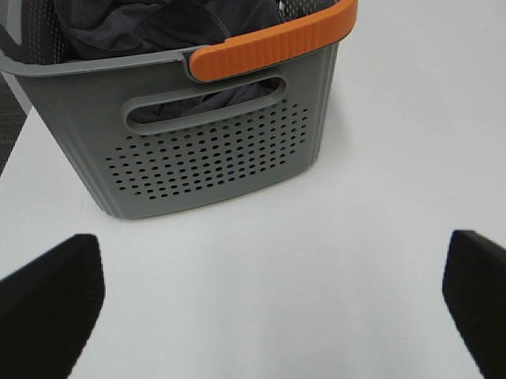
How far should I advance the hand so its fingertips are level with the grey perforated basket at (215,145) in cm? A rough figure will do. Just the number.
23
Is the tool tip left of the grey perforated basket at (215,145)?
no
